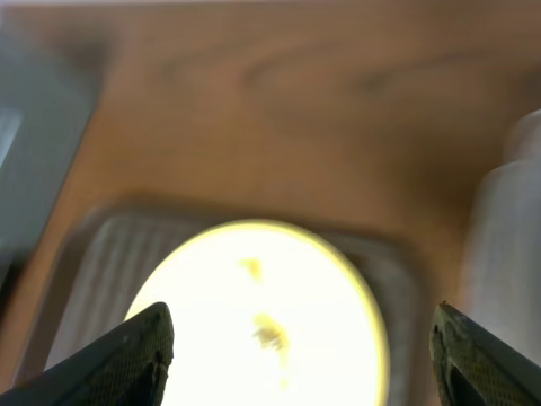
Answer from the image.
Prompt: Is the camera closer to pixel [52, 266] than to pixel [322, 299]? Return JSON.
Response: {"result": false}

Prompt: Not the pixel distance, the real one: how far is pixel [27, 190] from pixel [65, 117]? Give it in mm. Roughly is fine. Return JSON.
Response: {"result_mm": 75}

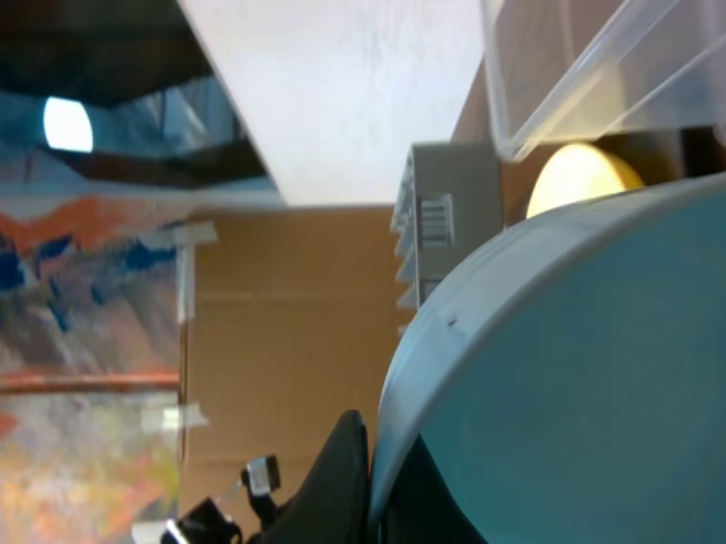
Prompt: Is the camera closer to pixel [459, 224] than to pixel [315, 183]? Return JSON.
Response: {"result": true}

Prompt: Not the pixel distance, the real one: how far is pixel [0, 354] from pixel [315, 183]? Give it in mm. Roughly is fine. Return JSON.
Response: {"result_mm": 941}

